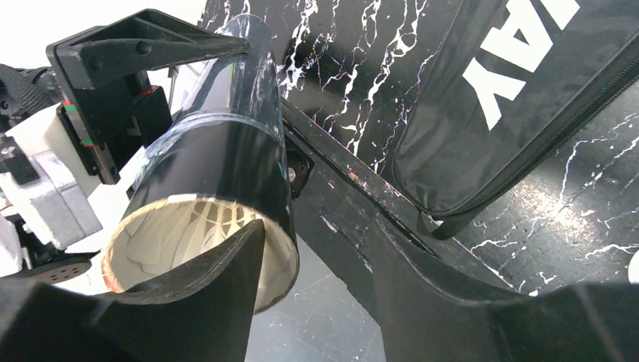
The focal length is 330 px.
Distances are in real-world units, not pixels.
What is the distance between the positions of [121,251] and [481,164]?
27.2cm

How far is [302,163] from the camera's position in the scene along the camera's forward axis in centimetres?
44.7

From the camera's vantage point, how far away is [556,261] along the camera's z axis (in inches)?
10.56

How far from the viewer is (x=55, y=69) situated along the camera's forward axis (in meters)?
0.17

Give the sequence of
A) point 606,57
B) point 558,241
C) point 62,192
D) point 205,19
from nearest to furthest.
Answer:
point 62,192, point 606,57, point 558,241, point 205,19

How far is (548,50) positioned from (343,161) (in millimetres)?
231

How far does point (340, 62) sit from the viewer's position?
0.39m

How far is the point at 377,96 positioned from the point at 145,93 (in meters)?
0.23

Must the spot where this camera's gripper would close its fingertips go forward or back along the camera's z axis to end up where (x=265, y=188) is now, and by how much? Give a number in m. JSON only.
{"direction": "back", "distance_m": 0.020}

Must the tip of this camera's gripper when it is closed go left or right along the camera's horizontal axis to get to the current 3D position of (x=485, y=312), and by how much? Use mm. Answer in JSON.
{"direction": "right", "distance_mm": 25}

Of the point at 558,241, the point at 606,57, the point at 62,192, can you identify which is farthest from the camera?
the point at 558,241

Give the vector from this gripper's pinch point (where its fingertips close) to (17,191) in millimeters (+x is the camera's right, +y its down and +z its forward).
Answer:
(-140, -16, 1)

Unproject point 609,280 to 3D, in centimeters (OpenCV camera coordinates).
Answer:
(22.2, 7.4, 24.7)

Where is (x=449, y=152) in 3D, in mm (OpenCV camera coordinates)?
(120, -29, 300)

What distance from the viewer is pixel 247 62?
23.2cm

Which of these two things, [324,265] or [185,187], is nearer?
[185,187]

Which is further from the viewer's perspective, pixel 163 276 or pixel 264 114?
pixel 264 114

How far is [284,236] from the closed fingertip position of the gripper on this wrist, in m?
0.03

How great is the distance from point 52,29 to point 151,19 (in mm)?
409

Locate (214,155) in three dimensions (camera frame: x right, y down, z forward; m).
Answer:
(-0.041, -0.011, 0.127)

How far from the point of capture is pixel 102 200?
40.5 cm

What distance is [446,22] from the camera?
11.72 inches

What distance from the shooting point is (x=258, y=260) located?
0.439ft

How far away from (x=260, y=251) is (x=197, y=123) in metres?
0.07

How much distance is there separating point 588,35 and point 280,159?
0.24 meters

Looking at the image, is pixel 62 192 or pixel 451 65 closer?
pixel 62 192

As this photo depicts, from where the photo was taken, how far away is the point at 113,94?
0.701 ft
